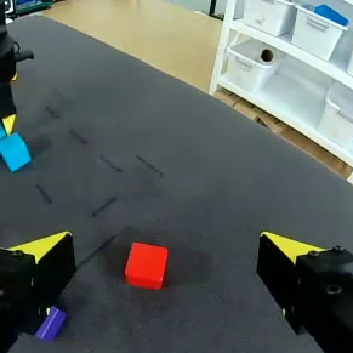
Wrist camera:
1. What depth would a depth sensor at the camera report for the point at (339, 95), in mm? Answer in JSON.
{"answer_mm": 1208}
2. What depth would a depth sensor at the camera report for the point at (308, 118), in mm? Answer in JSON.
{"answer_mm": 1367}
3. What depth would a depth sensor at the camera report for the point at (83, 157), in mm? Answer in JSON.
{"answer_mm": 297}
